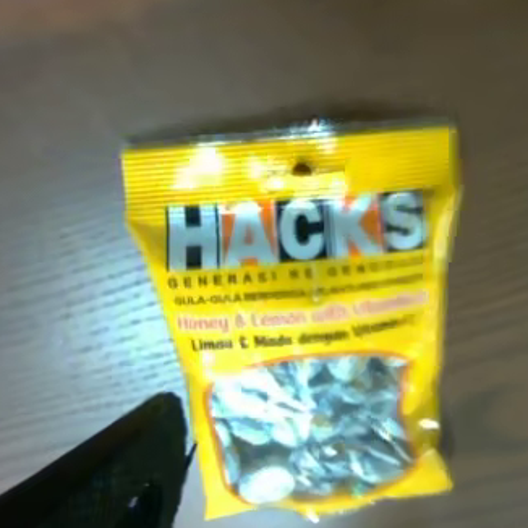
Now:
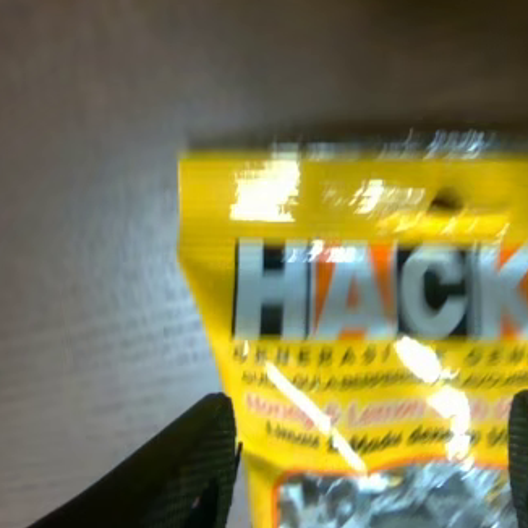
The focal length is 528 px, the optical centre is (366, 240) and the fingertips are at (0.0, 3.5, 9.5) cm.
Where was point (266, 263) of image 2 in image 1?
[187, 218]
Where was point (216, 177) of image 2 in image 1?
[147, 163]
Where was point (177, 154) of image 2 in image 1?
[120, 151]
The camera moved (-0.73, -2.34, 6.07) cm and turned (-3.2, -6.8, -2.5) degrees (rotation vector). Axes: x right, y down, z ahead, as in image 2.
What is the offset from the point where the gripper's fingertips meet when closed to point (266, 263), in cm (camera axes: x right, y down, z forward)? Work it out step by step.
Same point in image 1: (187, 218)
Lens distortion: small
Without the rotation = (187, 218) rotated by (3.2, 6.8, 2.5) degrees = (256, 183)
Shift in y = 183 - 263 = -80 px
Pixels from centre = 183 - 240 = -57 px
Depth = (focal length × move down - pixels from centre × move ahead) / shift = (528 × (-2.34) - (-57) × 6.07) / (-80) = (-1235.52 - (-345.99)) / (-80) = -889.53 / (-80) = 11.1 cm
Right of the camera = (x - centre x) × depth / focal length = (266 - 366) × 11.1 / 528 = -2.1 cm
Down from the camera = (y - centre y) × depth / focal length = (263 - 240) × 11.1 / 528 = 0.5 cm
From the fingertips = (right, down, depth) - fingertips = (-2.1, 0.5, 11.1) - (0.0, 3.5, 9.5) = (-2.1, -3.0, 1.6) cm
Between the fingers? no
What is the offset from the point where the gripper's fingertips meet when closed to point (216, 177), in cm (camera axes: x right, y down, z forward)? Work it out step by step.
Same point in image 1: (147, 163)
Lens distortion: small
Without the rotation = (147, 163) rotated by (3.2, 6.8, 2.5) degrees = (220, 128)
Shift in y = 128 - 177 = -49 px
Pixels from centre = 128 - 240 = -112 px
Depth = (focal length × move down - pixels from centre × move ahead) / shift = (528 × (-2.34) - (-112) × 6.07) / (-49) = (-1235.52 - (-679.84)) / (-49) = -555.68 / (-49) = 11.3 cm
Right of the camera = (x - centre x) × depth / focal length = (216 - 366) × 11.3 / 528 = -3.2 cm
Down from the camera = (y - centre y) × depth / focal length = (177 - 240) × 11.3 / 528 = -1.3 cm
From the fingertips = (right, down, depth) - fingertips = (-3.2, -1.3, 11.3) - (0.0, 3.5, 9.5) = (-3.2, -4.8, 1.8) cm
Between the fingers? no
